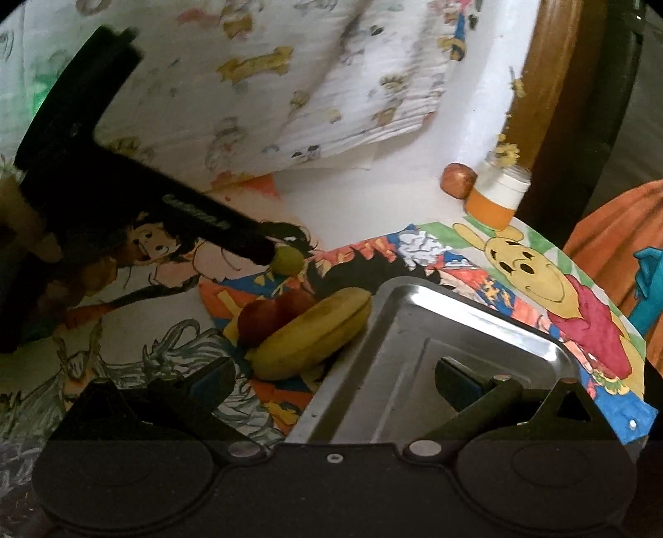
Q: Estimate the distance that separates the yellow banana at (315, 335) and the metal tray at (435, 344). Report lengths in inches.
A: 4.3
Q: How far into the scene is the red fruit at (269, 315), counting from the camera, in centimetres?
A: 19.2
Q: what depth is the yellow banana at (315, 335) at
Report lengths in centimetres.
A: 17.8
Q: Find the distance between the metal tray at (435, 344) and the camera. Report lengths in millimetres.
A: 235
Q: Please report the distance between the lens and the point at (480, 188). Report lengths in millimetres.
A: 420
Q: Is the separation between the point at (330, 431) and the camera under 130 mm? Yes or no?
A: No.
